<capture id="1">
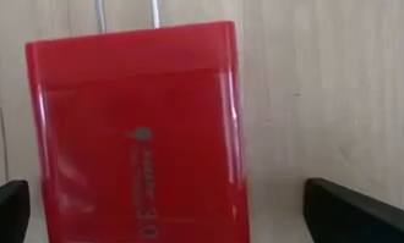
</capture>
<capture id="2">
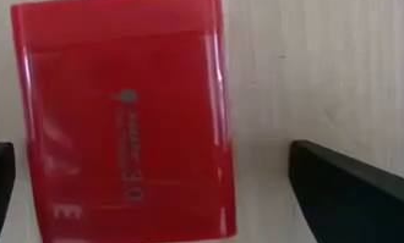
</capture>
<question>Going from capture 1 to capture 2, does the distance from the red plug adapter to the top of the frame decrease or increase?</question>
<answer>Decrease.</answer>
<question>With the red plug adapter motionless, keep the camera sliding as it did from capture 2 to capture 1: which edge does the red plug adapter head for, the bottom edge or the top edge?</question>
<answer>The bottom edge.</answer>
